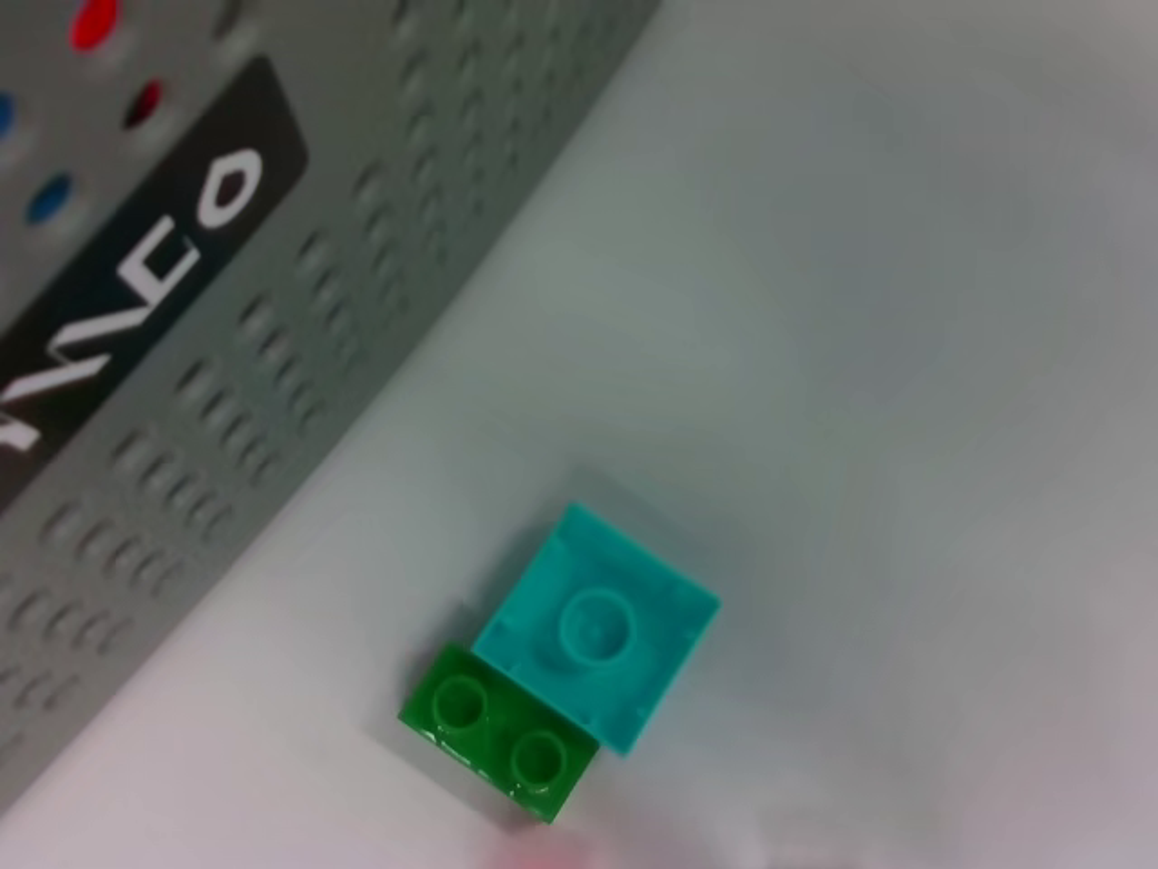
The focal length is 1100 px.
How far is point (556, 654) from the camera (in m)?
0.185
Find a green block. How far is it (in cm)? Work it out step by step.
Pixel: (464, 706)
Opposite edges: (424, 679), (574, 784)
Apparent span = √((574 - 424)² + (784 - 679)²) = 183 px
Real span ≈ 3.0 cm
Distance = focal length · real span / apparent span = 1100 · 3.0 / 183 = 18.0 cm
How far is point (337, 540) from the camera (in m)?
0.194
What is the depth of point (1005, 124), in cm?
22.5
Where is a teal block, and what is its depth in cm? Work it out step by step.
Pixel: (597, 629)
Opposite edges: (548, 703), (648, 552)
Apparent span = √((648 - 548)² + (703 - 552)²) = 181 px
Real span ≈ 3.0 cm
Distance = focal length · real span / apparent span = 1100 · 3.0 / 181 = 18.2 cm
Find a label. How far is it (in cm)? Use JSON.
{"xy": [199, 207], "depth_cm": 10.0}
